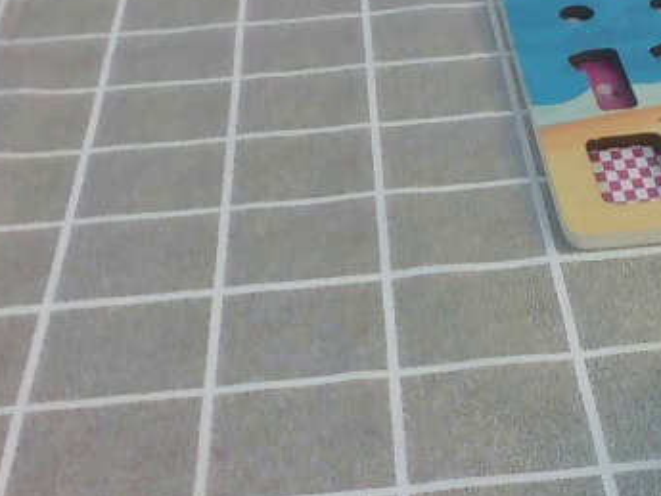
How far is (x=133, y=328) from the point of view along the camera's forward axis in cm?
31.5

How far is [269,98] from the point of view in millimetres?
396

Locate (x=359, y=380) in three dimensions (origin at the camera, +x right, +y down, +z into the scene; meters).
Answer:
(0.007, 0.033, 0.291)

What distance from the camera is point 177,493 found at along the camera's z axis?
270 millimetres

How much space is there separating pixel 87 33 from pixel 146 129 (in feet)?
0.238

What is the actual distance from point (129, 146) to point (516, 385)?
16.1 centimetres

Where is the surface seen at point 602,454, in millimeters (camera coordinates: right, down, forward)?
(63, 48, 264)

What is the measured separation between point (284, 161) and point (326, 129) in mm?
21

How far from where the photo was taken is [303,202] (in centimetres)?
35.0

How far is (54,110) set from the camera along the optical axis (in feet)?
1.322

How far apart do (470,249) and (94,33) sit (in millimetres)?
187

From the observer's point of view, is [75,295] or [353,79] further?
[353,79]

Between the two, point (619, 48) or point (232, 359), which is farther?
point (619, 48)

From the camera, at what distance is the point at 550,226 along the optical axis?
1.079ft

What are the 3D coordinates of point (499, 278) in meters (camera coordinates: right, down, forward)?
(0.046, 0.008, 0.314)

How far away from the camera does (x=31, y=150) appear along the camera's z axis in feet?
1.266

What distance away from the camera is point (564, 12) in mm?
422

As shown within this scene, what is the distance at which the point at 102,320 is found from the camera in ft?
1.045

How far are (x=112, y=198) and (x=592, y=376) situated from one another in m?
0.159

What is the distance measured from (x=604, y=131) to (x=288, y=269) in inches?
4.33

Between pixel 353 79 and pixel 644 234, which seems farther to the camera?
pixel 353 79
